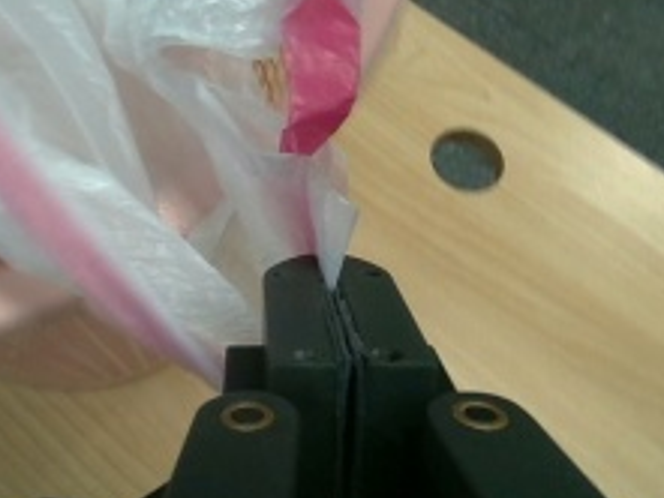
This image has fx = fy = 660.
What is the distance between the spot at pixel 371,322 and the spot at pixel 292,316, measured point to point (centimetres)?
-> 1.1 centimetres
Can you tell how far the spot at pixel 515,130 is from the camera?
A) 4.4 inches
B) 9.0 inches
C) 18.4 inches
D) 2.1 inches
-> C
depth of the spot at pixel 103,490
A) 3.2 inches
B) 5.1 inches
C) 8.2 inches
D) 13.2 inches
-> D
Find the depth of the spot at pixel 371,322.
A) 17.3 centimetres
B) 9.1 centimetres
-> B
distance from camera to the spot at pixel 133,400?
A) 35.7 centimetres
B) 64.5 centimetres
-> A
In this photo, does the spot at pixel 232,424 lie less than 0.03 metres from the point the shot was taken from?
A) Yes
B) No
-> B
